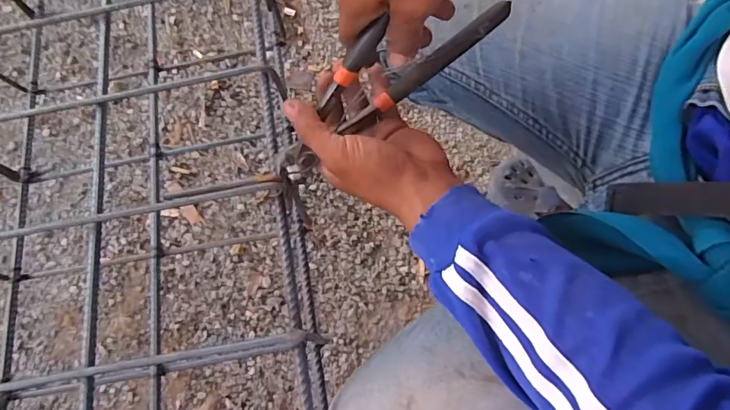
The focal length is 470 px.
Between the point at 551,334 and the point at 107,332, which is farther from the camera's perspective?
the point at 107,332

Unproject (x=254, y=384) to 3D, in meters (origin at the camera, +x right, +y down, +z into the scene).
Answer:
(-0.146, 0.236, 0.616)

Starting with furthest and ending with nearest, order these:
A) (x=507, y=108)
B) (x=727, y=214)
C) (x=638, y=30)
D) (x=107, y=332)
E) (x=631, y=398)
(x=107, y=332) > (x=507, y=108) > (x=638, y=30) > (x=727, y=214) > (x=631, y=398)

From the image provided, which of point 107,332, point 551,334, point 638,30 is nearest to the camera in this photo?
point 551,334

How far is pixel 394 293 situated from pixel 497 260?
37.2cm

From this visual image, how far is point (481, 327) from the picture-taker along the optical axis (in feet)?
0.994

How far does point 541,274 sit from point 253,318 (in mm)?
451

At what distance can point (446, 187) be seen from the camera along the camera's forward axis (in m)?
0.339

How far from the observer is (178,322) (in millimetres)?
644

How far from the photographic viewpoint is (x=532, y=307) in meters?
0.285

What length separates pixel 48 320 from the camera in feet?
2.095

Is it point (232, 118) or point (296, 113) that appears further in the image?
point (232, 118)

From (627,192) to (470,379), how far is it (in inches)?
6.92

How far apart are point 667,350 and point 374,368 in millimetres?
195

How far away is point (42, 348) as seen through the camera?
62.5cm

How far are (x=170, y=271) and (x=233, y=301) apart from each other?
10.6cm

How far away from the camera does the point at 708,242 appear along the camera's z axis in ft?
1.047

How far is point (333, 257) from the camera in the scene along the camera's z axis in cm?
67.6

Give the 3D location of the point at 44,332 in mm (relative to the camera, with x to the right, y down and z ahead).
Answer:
(-446, 178, 634)

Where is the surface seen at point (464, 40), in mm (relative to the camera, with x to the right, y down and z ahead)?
(78, -130, 375)

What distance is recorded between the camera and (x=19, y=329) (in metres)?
0.636

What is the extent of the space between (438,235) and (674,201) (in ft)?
0.538

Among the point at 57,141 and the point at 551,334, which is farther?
the point at 57,141
